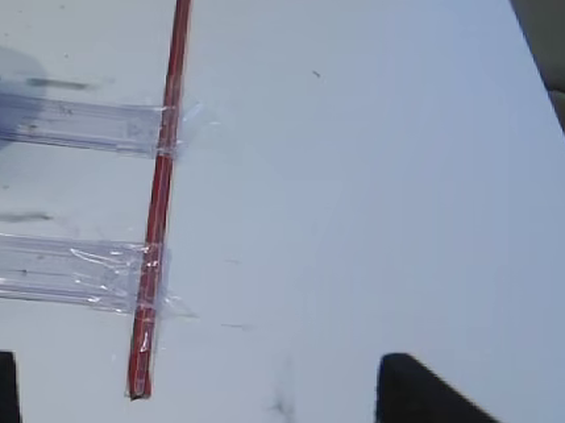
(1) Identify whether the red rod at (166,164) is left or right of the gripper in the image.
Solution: Left
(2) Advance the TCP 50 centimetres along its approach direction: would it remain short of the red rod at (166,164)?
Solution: Nope
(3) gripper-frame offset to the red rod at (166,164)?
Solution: 1.8 centimetres left; 3.6 centimetres down; 27.9 centimetres forward
